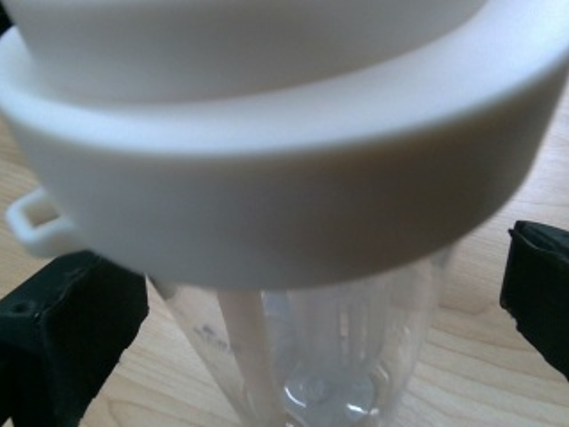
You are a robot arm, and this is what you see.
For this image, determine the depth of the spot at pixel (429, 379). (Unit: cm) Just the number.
17.5
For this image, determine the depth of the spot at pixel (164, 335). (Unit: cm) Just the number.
20.5
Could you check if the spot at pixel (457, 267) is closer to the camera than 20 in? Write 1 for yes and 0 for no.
1
